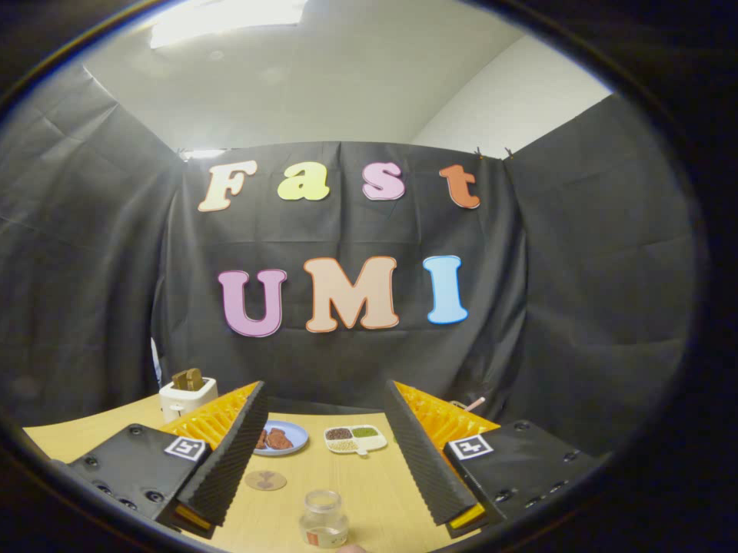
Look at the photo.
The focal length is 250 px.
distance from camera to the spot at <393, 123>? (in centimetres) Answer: 208.9 cm.
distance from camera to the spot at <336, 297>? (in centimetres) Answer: 90.7 cm.
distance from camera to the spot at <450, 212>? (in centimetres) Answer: 101.7 cm.
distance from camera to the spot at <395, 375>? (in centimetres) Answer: 86.0 cm.
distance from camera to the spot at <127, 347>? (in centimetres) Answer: 60.9 cm.
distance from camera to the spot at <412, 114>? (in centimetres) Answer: 195.8 cm.
